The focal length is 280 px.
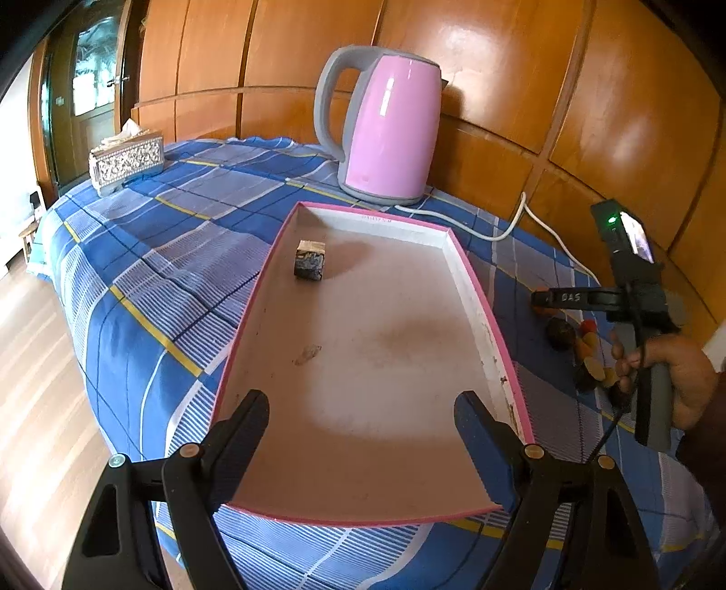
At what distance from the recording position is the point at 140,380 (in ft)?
0.520

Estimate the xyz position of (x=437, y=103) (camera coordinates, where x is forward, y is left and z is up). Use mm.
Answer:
(305, -111, 305)

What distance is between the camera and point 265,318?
0.673ft

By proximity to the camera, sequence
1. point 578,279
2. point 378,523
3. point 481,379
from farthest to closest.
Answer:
point 578,279, point 481,379, point 378,523

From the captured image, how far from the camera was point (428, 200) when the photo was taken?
0.442 metres

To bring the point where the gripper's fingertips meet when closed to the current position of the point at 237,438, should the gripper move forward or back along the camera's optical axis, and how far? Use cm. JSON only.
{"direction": "back", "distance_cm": 5.2}

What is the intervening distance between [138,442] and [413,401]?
0.225 meters

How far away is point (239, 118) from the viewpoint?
592 millimetres

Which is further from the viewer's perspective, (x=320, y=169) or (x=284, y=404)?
(x=320, y=169)

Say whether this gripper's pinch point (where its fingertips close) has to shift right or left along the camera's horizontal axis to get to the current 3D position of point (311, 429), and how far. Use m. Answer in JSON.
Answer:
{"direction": "left", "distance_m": 0.028}

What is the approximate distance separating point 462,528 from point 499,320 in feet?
0.661

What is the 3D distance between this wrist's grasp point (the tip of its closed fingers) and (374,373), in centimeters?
6.1

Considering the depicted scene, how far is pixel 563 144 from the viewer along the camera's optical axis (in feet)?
1.116

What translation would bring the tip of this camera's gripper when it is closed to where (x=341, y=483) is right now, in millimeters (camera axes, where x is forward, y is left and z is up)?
(4, 10, -58)

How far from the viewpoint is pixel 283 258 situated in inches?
9.94

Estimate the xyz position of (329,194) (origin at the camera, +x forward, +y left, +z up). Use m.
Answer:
(0.392, 0.047, 0.183)

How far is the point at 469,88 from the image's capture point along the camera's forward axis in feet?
1.189

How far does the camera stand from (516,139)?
38.6cm

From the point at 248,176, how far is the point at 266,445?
0.444 m

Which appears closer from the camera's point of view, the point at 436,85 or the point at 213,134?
the point at 436,85

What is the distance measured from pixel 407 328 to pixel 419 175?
0.276 m

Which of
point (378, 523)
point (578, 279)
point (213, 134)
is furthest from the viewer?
point (213, 134)

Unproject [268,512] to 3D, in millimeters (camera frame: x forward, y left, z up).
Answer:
(96, 40, -87)

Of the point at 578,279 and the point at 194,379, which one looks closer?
the point at 194,379

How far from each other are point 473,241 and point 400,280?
0.176 meters

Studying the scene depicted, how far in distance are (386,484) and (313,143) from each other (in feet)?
2.266

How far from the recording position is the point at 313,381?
6.97 inches
